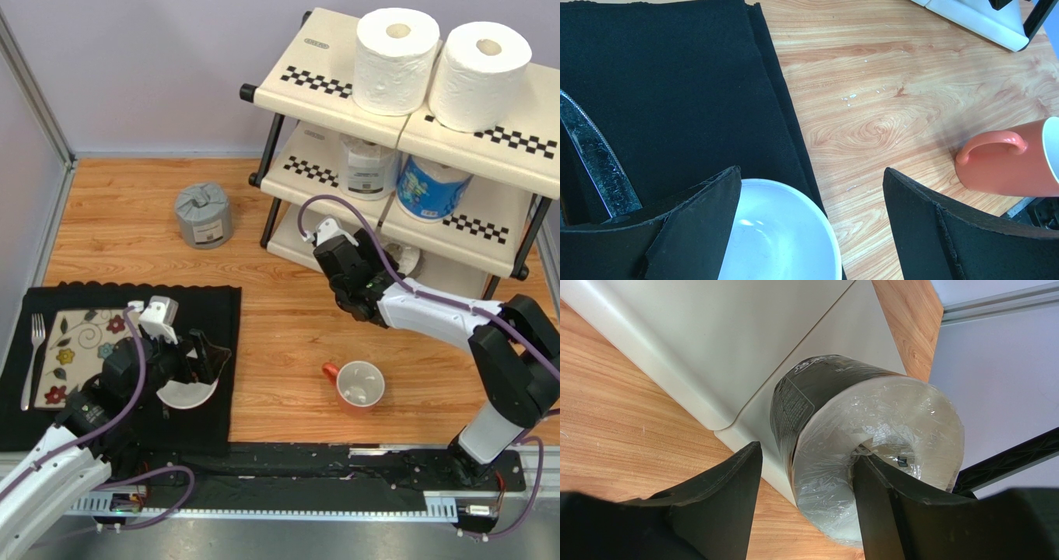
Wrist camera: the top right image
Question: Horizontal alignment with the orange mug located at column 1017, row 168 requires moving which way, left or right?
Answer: right

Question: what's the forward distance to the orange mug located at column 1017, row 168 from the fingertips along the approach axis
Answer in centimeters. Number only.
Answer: 6.5

